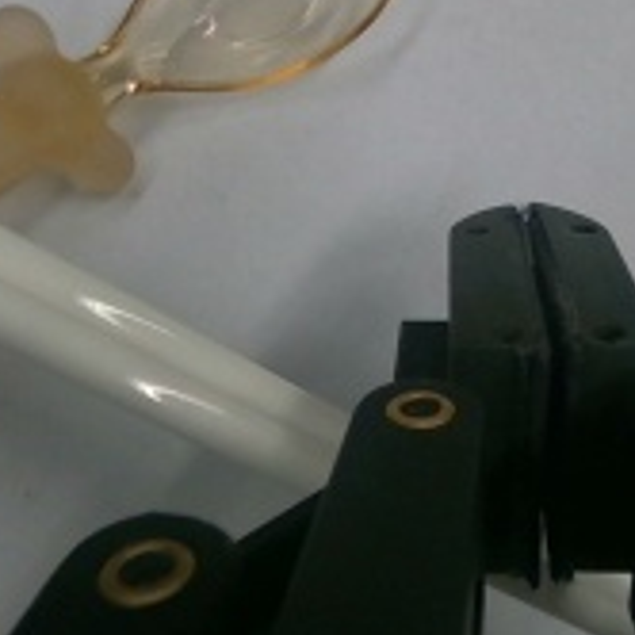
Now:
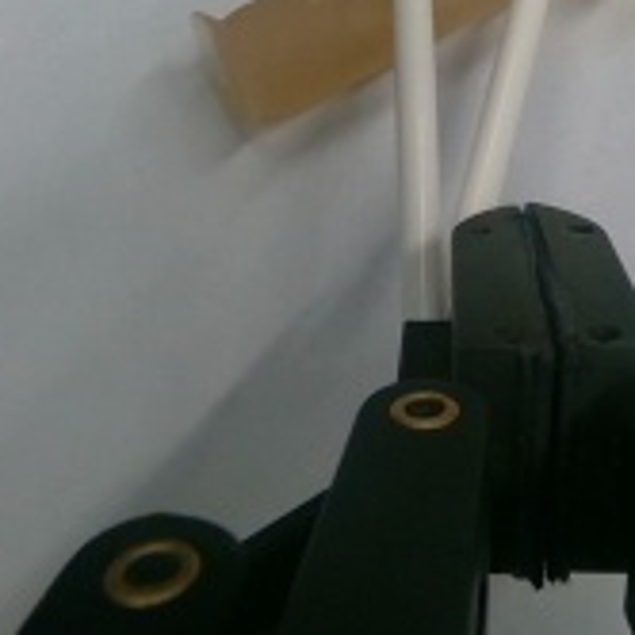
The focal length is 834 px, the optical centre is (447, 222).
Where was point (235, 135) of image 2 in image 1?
out of view
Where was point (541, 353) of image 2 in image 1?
on the gripper
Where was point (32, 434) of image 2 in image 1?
out of view
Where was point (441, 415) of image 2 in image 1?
on the gripper
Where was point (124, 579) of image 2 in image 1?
on the gripper
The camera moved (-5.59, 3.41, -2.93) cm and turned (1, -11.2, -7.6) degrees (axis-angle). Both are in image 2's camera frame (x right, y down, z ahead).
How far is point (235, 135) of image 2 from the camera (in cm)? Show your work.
Match in image 1: out of view, so can't triangulate
Depth ≈ 14.1 cm
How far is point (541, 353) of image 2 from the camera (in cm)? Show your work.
Match in image 1: it moves with the camera, so can't triangulate
Depth ≈ 7.6 cm
